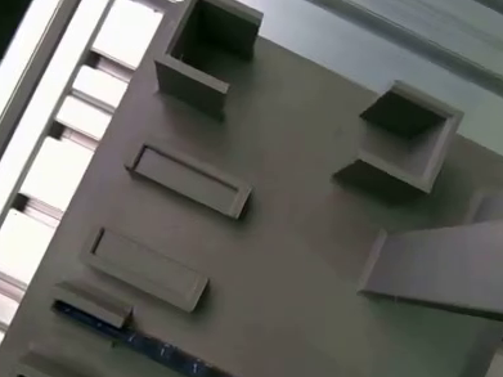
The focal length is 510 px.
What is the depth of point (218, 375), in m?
0.232
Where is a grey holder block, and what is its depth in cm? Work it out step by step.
Position in the image: (218, 27)
Endpoints: (182, 100), (232, 0)
Span in the image = sqrt((232 - 182)^2 + (100 - 0)^2) = 112 px
Real span ≈ 4.8 cm
Depth = focal length * real span / span in the image = 510 * 4.8 / 112 = 21.9 cm
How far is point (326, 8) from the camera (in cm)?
25.7
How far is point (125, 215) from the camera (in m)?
0.243
